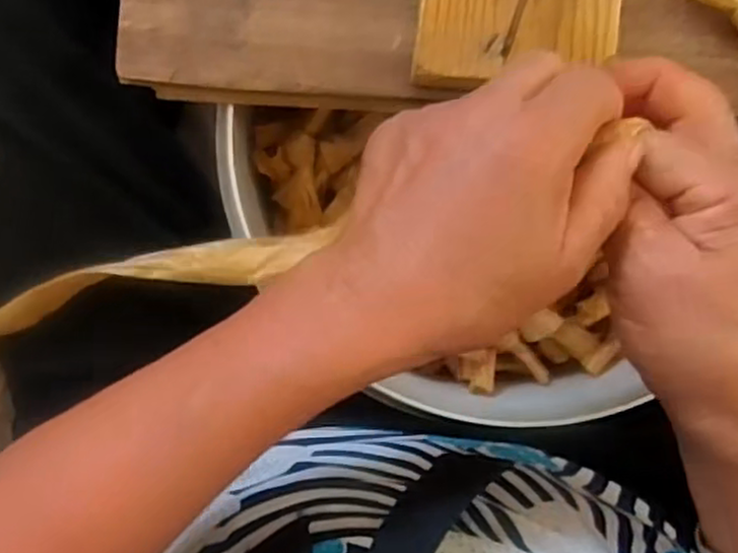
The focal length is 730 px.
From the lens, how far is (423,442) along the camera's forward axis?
349 mm

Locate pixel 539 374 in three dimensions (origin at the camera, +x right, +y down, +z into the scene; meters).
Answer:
(0.100, 0.059, 0.445)

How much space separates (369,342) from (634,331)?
0.09 m

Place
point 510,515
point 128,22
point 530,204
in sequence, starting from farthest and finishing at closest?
point 128,22 → point 510,515 → point 530,204

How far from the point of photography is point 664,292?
9.96 inches

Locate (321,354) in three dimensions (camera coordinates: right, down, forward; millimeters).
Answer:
(-16, 25, 235)

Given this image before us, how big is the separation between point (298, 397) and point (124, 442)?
66mm

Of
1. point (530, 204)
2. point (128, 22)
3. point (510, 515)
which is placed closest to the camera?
point (530, 204)

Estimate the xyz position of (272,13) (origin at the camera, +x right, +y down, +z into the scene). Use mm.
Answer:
(-47, -126, 346)

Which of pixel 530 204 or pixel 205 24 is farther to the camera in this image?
pixel 205 24

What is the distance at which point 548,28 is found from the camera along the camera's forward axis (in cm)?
33.3

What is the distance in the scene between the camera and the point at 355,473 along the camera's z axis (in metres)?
0.32

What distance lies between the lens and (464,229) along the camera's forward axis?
238mm

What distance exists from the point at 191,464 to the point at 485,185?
0.14 meters

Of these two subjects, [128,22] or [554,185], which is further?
[128,22]

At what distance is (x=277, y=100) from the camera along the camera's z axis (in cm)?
35.8

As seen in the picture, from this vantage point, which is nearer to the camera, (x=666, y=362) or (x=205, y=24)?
(x=666, y=362)

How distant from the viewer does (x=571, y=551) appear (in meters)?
0.30

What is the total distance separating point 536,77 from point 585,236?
5.7 cm

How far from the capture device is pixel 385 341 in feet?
0.78

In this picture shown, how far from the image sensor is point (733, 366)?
0.25 meters

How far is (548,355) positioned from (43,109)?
316 millimetres

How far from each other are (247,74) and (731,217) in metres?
0.22
